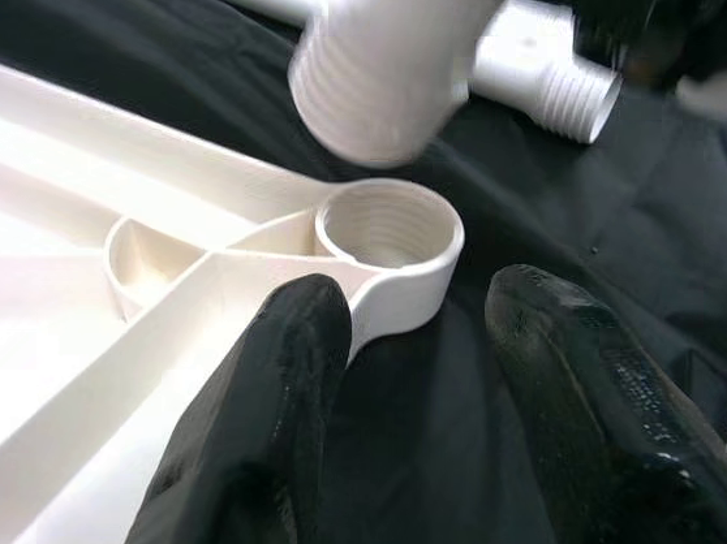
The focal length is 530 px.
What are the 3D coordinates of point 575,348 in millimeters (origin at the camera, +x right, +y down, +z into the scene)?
(27, 10, 67)

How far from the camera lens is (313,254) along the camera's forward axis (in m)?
0.205

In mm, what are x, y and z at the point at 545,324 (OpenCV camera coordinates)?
(26, 7, 74)

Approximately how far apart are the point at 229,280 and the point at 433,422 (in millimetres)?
91

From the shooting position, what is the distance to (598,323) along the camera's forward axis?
0.229 feet

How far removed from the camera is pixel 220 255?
177 millimetres

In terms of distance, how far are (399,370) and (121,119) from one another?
16.7 cm

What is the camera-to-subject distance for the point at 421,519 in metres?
0.171

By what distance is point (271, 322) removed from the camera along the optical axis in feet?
0.248

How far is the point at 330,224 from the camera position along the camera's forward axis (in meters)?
0.211

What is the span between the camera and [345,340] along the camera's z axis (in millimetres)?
93

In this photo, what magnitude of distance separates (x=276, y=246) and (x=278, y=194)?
0.139 feet

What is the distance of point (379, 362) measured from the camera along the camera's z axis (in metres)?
0.214

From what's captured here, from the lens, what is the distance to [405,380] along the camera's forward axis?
0.688 feet

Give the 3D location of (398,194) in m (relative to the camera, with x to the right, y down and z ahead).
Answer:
(0.015, -0.033, 0.222)
